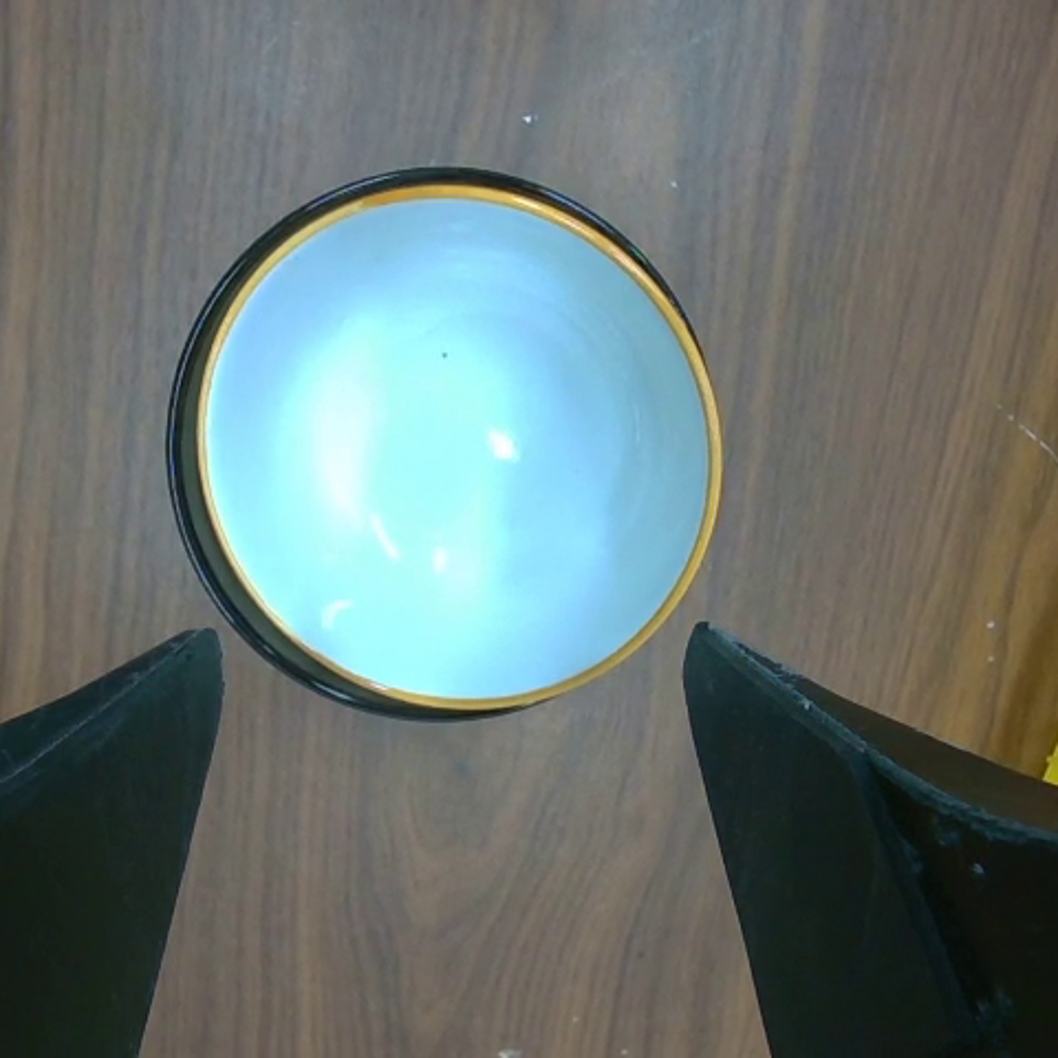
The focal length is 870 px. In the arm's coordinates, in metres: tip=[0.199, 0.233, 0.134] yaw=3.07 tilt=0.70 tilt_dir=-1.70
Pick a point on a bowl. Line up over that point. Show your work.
Bowl: at (468, 563)
Spot straight below the gripper: (442, 582)
Offset right in the image ≈ 0.007 m
Offset up in the image ≈ 0.004 m
Image right, in the arm's axes = (cos(yaw), sin(yaw)) = (cos(3.07), sin(3.07)) = (-0.997, 0.072)
Image up, in the arm's axes = (-sin(yaw), cos(yaw)) = (-0.072, -0.997)
Move = offset right × image right + offset up × image up = 0.007 × (-0.997, 0.072) + 0.004 × (-0.072, -0.997) = (-0.007, -0.003) m
New position = tip + move = (0.199, 0.233) + (-0.007, -0.003) = (0.192, 0.230) m
Distance to move = √((-0.007)² + (-0.003)²) = 0.008 m
Lined up already (within 0.02 m)? 0.008 < 0.02, so yes
